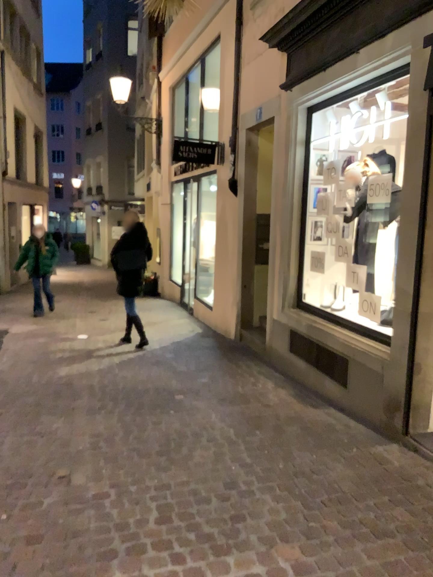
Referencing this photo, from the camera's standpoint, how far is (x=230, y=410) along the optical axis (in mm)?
3857

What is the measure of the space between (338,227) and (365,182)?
0.54m

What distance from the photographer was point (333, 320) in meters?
4.42

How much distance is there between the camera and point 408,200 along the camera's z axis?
3055 millimetres

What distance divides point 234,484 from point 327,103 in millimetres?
3303

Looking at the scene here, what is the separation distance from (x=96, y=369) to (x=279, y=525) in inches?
122

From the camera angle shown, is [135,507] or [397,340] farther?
[397,340]

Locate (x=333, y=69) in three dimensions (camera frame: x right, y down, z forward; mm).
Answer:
(948, -1704, 3871)

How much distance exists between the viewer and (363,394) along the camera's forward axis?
3617mm

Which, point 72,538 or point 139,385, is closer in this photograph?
point 72,538

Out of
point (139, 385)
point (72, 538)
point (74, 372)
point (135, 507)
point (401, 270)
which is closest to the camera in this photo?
point (72, 538)

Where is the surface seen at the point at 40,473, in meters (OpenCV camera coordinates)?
(-1.02, 1.11, 2.80)

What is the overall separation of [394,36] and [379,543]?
3006mm

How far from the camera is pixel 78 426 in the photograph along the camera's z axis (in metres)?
3.52

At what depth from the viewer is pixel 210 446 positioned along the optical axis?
3.18 meters

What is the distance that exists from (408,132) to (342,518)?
2272mm

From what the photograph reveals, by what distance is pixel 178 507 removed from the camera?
97.0 inches

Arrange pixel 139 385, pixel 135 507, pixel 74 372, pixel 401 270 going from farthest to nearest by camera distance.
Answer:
1. pixel 74 372
2. pixel 139 385
3. pixel 401 270
4. pixel 135 507

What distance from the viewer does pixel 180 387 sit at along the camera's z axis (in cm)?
443

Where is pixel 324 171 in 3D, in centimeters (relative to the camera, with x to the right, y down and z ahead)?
(101, -103, 446)

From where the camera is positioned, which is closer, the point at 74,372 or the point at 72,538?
the point at 72,538

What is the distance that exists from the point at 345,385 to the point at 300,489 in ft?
4.64

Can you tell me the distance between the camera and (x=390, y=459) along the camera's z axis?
9.73ft
